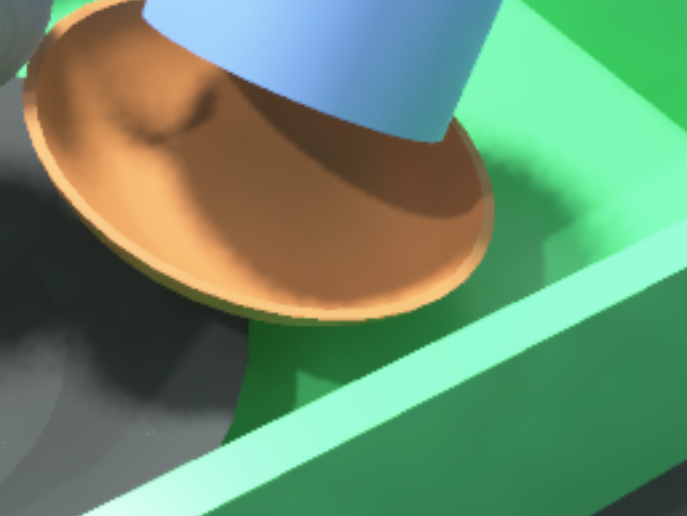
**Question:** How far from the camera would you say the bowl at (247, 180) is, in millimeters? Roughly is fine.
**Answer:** I'd estimate 389 mm.

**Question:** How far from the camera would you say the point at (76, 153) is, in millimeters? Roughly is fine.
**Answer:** I'd estimate 366 mm.

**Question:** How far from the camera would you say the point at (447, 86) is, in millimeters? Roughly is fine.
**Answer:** I'd estimate 356 mm.

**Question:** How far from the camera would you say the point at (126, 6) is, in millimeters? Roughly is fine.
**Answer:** I'd estimate 392 mm.

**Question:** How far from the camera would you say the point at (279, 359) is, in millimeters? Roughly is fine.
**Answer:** I'd estimate 374 mm.

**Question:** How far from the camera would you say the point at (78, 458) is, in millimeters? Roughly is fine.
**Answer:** I'd estimate 338 mm.

